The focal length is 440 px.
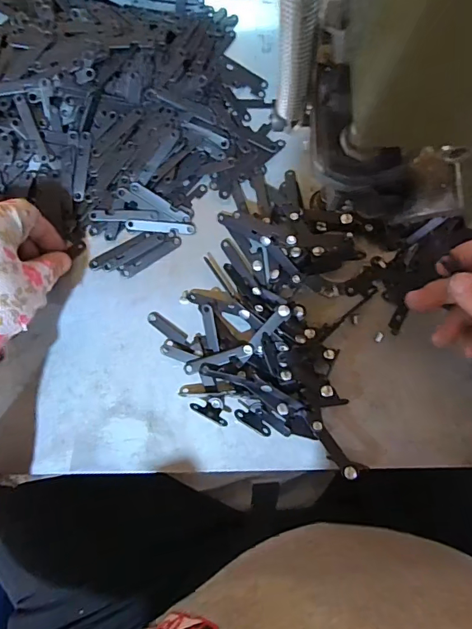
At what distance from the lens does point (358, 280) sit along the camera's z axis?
0.336 metres

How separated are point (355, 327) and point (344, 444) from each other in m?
0.085

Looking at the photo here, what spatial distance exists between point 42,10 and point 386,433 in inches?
16.24

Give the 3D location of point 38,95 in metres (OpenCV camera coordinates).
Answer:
(-0.144, -0.161, 0.328)

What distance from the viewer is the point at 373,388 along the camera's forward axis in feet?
1.060

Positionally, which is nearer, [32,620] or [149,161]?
[149,161]

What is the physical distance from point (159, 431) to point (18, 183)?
212 mm

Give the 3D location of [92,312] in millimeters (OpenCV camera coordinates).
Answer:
(-107, -2, 336)

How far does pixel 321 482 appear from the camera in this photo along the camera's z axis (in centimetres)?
60.5

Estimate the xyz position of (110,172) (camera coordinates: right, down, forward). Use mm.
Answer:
(-96, -109, 342)

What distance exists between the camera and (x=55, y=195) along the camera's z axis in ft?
1.116

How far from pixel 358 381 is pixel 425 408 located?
5.2 centimetres

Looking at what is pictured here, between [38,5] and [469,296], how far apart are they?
38.3 cm

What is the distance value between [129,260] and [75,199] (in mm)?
62

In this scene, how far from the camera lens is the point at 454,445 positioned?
312mm

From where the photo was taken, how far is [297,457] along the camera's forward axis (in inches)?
12.36

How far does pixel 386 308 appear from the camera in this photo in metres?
0.334

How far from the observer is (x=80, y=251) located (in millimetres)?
344

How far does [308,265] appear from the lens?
317 millimetres

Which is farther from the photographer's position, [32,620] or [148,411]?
[32,620]

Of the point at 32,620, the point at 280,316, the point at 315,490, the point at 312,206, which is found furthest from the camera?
the point at 315,490

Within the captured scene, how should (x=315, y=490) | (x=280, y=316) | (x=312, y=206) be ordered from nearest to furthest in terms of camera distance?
(x=280, y=316) → (x=312, y=206) → (x=315, y=490)
